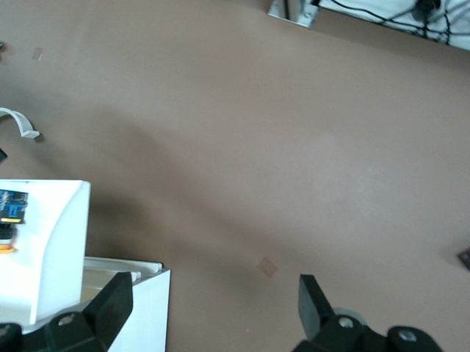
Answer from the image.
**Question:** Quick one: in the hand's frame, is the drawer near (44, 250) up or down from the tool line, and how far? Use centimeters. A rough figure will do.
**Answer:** down: 4 cm

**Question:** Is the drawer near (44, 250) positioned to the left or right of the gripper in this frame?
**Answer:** left

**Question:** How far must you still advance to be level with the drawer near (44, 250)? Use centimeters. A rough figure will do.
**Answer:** 14 cm

